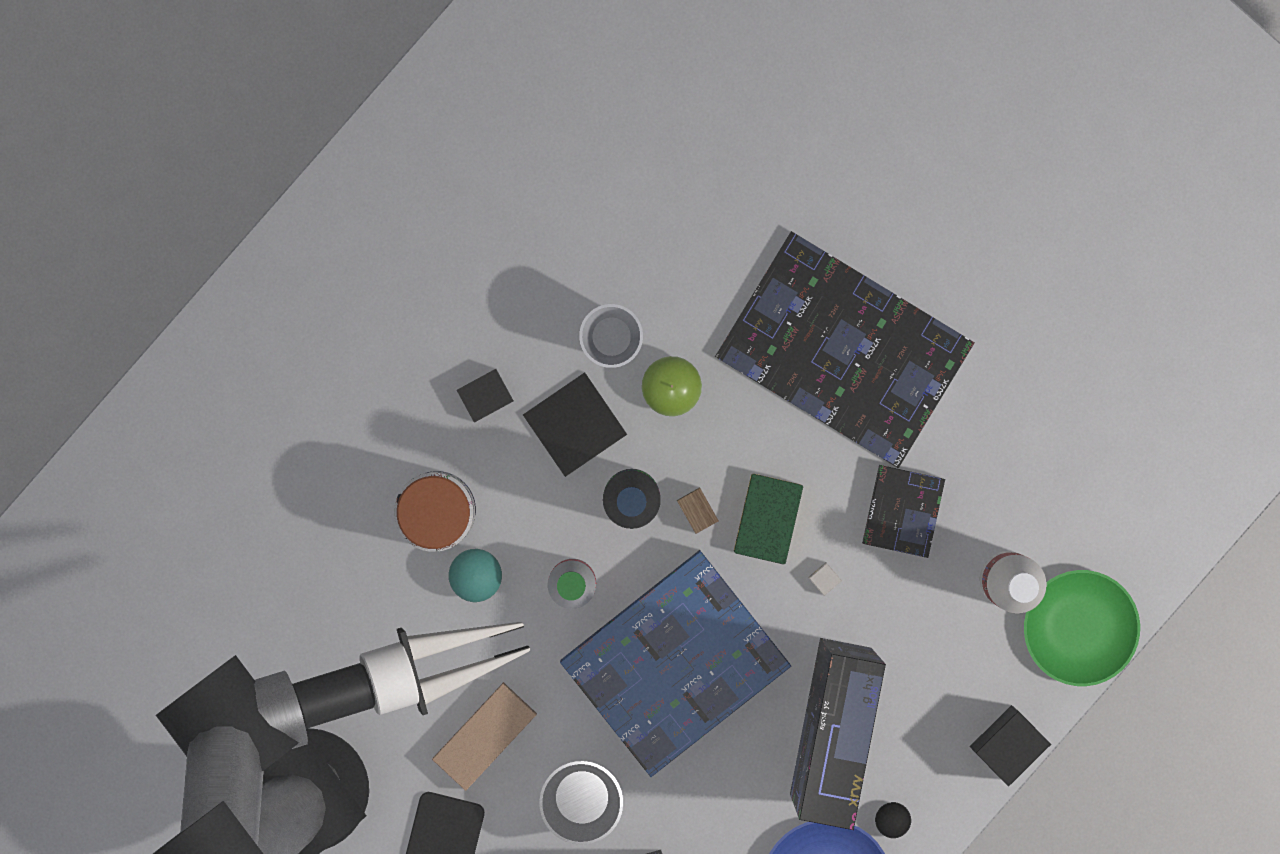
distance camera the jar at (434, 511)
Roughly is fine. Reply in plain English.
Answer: The jar at (434, 511) sits about 18 ft away.
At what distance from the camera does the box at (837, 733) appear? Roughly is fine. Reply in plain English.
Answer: Depth: 17 ft.
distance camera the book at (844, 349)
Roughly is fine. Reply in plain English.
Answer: I'd estimate 18 ft.
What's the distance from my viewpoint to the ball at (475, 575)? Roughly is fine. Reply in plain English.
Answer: 18 ft.
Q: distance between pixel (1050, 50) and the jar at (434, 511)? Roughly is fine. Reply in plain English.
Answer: roughly 3 ft
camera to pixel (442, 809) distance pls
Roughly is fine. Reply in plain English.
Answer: I'd say 18 ft.
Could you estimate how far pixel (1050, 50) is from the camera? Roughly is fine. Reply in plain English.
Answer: The depth is 18 ft.
